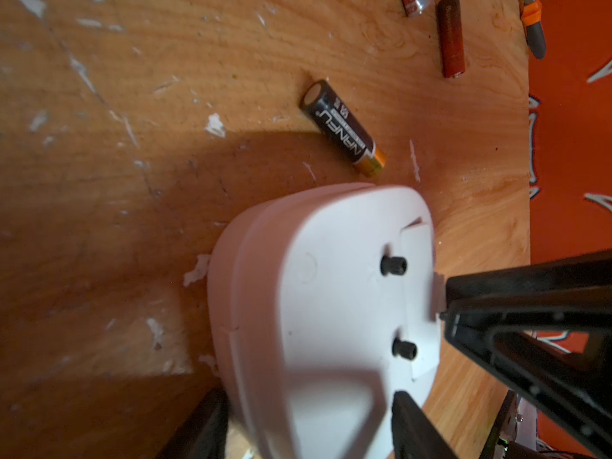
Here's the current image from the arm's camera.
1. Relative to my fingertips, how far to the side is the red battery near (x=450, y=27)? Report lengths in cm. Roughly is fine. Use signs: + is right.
10
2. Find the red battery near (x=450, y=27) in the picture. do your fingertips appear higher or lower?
lower
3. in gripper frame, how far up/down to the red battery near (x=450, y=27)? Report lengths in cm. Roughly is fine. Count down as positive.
-13
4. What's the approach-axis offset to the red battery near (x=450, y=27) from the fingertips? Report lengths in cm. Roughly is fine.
18
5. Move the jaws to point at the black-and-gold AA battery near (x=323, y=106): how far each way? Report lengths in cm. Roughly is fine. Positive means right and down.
(1, -8)
